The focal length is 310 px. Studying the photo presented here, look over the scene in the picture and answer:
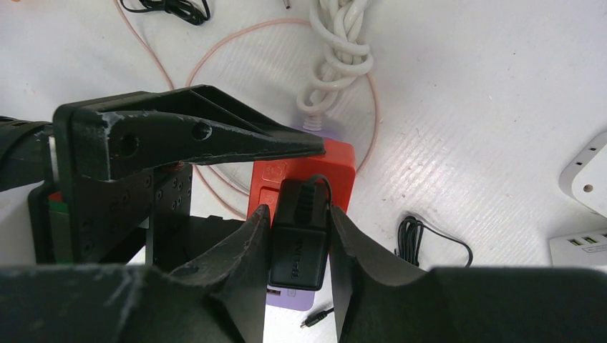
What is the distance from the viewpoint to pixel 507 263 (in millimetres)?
257

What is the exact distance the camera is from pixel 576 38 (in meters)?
0.215

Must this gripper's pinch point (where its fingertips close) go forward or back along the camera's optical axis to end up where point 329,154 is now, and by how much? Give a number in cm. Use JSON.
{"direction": "forward", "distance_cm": 3.2}

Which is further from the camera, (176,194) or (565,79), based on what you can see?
(565,79)

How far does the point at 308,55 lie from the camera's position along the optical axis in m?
0.254

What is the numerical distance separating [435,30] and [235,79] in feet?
0.542

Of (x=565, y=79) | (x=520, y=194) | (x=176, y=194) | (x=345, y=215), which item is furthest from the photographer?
(x=520, y=194)

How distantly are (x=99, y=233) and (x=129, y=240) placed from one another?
3.0cm

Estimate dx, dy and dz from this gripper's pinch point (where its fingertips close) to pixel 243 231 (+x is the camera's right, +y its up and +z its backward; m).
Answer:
(-0.019, -0.003, 0.044)

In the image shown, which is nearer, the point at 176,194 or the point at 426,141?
the point at 176,194

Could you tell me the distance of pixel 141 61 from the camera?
0.937 feet

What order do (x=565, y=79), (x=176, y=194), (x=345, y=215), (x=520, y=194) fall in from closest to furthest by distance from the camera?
(x=345, y=215) → (x=176, y=194) → (x=565, y=79) → (x=520, y=194)

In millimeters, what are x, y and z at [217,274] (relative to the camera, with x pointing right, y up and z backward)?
(-19, -23, -69)

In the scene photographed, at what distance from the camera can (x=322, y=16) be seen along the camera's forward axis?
227 mm

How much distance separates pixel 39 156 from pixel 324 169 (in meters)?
0.132

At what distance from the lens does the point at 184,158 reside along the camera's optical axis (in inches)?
4.97

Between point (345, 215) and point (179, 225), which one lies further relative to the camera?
point (179, 225)

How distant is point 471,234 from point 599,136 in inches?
4.45

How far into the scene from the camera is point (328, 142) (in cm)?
19.8

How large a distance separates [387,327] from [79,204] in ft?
0.376

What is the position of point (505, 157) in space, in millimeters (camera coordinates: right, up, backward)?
(160, 11, -240)

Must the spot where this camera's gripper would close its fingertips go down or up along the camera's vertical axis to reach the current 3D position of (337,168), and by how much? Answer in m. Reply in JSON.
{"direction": "up", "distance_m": 0.019}

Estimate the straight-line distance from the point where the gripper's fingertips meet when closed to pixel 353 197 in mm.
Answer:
131

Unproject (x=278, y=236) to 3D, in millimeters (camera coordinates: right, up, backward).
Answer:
(-9, -26, -126)

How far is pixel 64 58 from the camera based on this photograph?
0.989 ft

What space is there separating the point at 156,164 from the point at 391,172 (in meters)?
0.193

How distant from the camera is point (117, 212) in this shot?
0.135 meters
